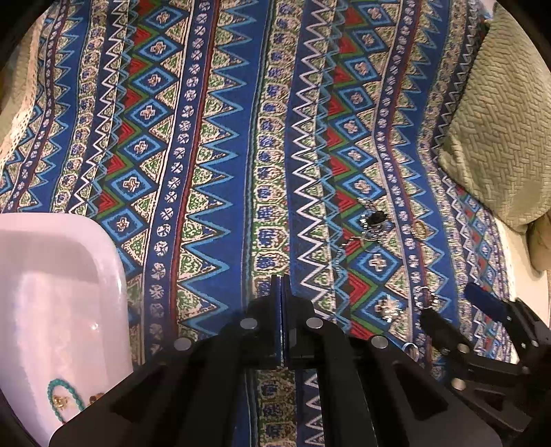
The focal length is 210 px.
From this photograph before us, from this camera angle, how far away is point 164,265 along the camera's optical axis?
133 mm

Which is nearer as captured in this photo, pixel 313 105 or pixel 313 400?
pixel 313 400

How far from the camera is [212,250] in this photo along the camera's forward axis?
0.142 metres

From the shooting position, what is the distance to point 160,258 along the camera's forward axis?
5.29 inches

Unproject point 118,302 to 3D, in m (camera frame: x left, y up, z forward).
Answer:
(0.063, -0.030, 0.065)

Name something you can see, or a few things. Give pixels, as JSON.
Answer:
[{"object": "gold bangles", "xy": [419, 229]}, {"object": "silver beaded ring", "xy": [426, 297]}, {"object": "white tray", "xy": [69, 261]}, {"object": "turquoise bead necklace", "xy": [64, 399]}]

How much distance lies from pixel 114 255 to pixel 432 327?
18.7cm

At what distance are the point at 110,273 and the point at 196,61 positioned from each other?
18.9 centimetres

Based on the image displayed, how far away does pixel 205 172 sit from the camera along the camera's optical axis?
0.164 m

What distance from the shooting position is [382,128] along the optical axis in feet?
0.664

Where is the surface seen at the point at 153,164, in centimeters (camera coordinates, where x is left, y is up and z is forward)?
(10.5, 5.5, 15.6)

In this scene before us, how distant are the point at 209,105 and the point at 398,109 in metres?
0.210

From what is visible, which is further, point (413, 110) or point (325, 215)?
point (413, 110)

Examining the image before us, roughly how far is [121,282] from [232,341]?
51 millimetres

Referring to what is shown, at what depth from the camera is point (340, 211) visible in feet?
0.544

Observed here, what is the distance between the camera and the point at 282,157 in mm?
179

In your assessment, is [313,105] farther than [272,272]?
Yes

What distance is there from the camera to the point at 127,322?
0.211ft
